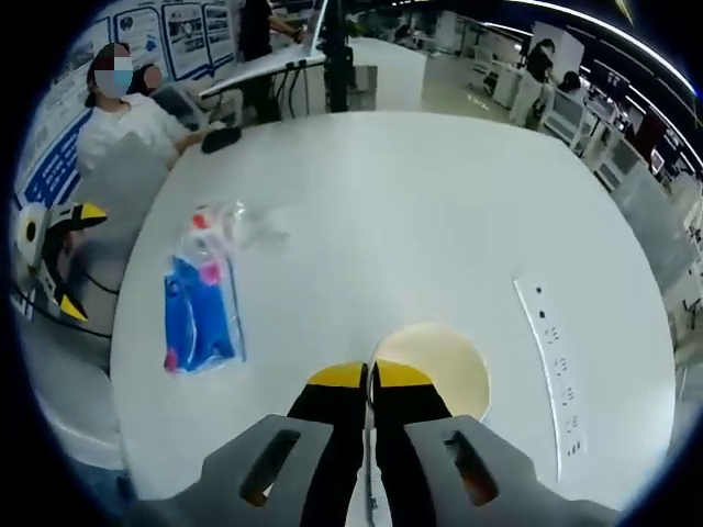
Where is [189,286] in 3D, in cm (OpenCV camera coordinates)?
(-18.8, 3.1, 19.6)

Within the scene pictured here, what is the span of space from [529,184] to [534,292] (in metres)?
0.24

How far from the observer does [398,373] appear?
0.09 meters

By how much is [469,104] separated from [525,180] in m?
3.33

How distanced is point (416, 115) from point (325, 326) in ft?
1.65

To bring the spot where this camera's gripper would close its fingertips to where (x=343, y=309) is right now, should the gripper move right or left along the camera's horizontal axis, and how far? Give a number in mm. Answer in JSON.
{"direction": "left", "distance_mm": 32}

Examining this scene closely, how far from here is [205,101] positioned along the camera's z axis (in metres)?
0.91

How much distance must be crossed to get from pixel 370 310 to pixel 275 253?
126 mm

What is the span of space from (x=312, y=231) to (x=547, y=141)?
0.78m

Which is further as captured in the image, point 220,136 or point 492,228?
point 220,136

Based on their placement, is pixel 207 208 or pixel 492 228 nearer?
pixel 207 208

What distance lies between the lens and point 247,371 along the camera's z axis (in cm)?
18.1

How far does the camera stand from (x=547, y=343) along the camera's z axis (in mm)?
194

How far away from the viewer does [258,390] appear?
0.17 meters

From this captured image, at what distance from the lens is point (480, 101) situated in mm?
2829

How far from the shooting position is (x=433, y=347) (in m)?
0.12

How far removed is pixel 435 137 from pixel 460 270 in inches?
12.00

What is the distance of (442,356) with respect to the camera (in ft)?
0.39

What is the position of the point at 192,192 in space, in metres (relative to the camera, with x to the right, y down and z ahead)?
(-0.305, -0.114, 0.319)

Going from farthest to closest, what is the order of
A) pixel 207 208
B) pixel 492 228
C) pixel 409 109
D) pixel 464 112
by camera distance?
pixel 464 112, pixel 409 109, pixel 492 228, pixel 207 208

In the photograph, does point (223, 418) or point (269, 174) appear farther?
point (269, 174)

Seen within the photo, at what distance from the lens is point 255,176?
333 millimetres

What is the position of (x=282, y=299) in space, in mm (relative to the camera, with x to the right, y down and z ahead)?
(-83, 43, 223)

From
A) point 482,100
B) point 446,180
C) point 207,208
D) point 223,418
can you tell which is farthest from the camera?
point 482,100

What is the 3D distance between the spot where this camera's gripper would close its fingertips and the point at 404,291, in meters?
0.11

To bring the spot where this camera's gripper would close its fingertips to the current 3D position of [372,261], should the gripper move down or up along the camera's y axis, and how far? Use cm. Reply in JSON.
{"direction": "up", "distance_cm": 5.0}

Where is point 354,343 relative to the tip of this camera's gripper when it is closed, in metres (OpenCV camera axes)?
(-0.021, 0.024, 0.075)
